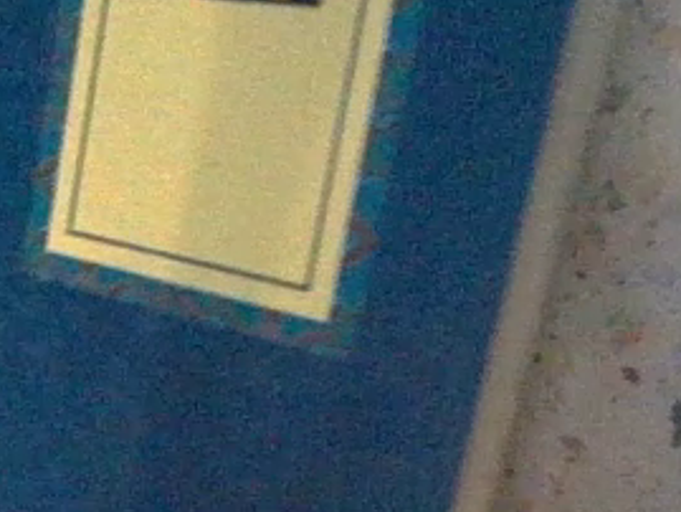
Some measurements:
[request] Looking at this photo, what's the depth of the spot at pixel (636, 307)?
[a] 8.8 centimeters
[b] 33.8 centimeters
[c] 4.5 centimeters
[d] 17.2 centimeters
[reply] a
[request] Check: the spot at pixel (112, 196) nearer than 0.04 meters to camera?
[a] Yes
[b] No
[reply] b
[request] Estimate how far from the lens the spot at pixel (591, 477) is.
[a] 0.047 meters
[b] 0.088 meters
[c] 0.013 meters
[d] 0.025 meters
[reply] b
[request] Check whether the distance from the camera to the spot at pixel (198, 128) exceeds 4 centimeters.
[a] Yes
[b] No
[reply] a
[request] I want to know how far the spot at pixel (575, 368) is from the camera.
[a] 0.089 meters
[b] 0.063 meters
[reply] a
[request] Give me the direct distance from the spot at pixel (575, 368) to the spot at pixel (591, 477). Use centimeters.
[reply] 1.0 centimeters
